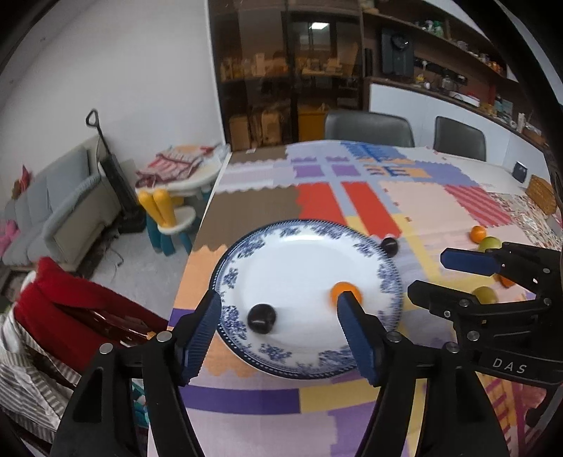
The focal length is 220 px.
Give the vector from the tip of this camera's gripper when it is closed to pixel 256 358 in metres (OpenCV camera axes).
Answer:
(-0.020, 0.070, 0.040)

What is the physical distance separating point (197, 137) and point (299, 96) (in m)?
0.818

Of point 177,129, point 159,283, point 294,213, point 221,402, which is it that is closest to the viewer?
point 221,402

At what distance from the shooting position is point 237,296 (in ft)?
0.757

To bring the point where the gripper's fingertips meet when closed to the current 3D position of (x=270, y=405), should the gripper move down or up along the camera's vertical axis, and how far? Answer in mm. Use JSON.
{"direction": "down", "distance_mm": 111}

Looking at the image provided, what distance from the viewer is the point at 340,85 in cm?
102.3

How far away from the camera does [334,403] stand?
145 mm

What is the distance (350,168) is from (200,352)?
499 mm

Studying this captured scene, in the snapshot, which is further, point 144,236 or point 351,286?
point 144,236

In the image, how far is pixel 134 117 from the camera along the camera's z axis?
1.205 meters

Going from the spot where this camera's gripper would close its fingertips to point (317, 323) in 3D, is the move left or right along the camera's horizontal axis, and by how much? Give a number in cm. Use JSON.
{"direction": "right", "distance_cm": 3.9}

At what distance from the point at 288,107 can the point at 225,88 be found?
1.283ft

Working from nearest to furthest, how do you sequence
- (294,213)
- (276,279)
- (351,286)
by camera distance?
(351,286) < (276,279) < (294,213)

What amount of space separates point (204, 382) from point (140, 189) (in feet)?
4.030

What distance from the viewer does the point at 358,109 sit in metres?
1.079

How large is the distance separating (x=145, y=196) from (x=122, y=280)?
0.653 meters

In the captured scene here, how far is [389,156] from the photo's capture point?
547mm

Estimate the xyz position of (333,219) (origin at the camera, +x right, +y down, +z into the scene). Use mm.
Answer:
(85, -31, 335)

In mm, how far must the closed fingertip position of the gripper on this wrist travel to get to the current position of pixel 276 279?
121

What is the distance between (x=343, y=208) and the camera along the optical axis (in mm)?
356

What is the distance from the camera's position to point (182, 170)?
1149 millimetres

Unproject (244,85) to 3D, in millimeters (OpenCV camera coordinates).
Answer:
(-200, -897, 1016)

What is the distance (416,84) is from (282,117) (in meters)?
1.061

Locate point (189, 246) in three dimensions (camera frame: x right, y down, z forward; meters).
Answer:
(-0.567, 0.045, 1.293)

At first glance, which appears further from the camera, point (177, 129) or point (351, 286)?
point (177, 129)

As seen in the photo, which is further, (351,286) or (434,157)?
(434,157)

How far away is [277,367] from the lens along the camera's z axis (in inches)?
6.42
